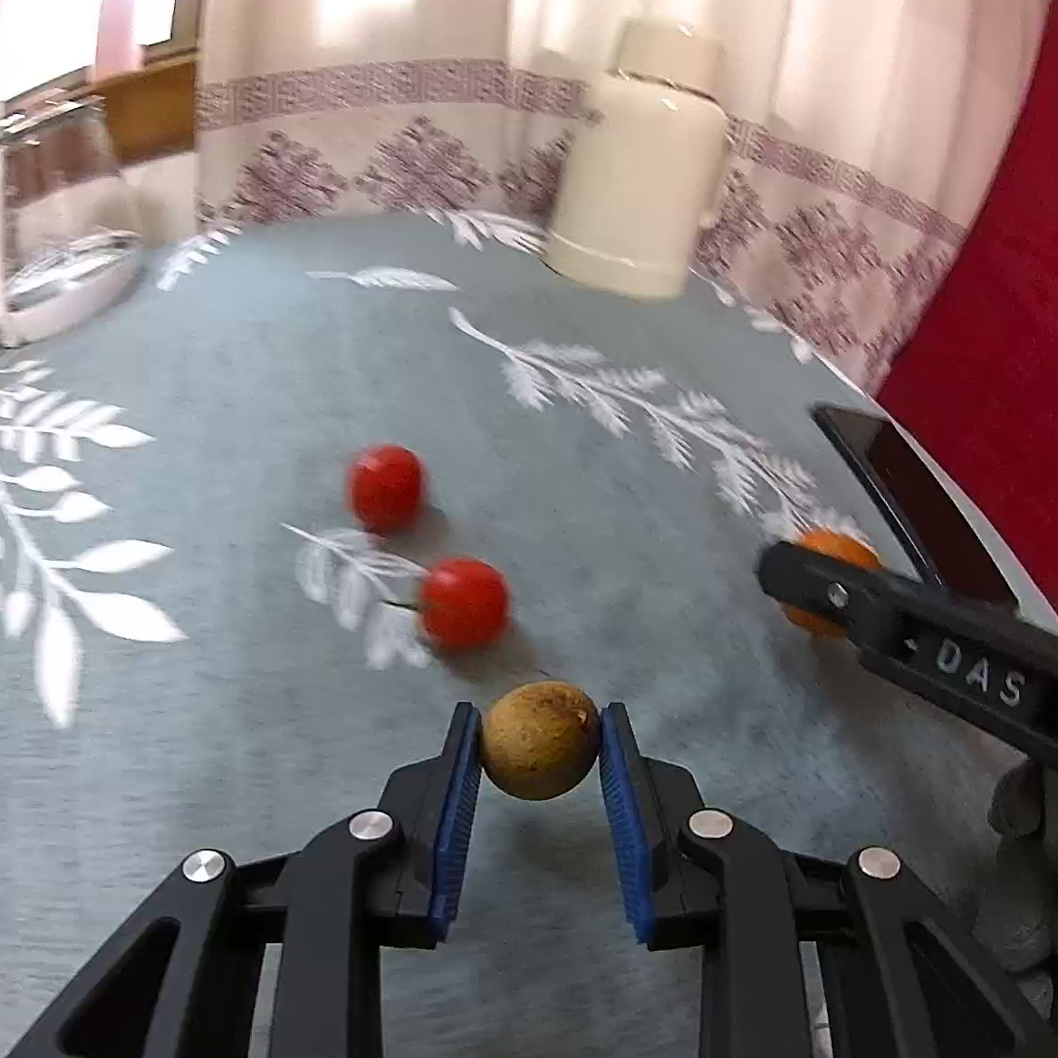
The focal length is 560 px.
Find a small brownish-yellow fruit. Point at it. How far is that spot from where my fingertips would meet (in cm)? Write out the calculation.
Where the fingertips would meet: at (535, 727), depth: about 13.1 cm
Small brownish-yellow fruit: at (539, 734), depth: about 10.4 cm
Forward = object depth - fingertip depth = 10.4 - 13.1 = -2.7 cm
Right of the fingertips: about 0.1 cm
Down from the fingertips: about -0.6 cm
Total distance = sqrt(forward^2 + right^2 + down^2) = sqrt((-2.7)^2 + 0.1^2 + (-0.6)^2) = 2.8 cm
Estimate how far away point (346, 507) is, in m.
0.199
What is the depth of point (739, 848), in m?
0.068
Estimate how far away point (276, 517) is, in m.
0.191
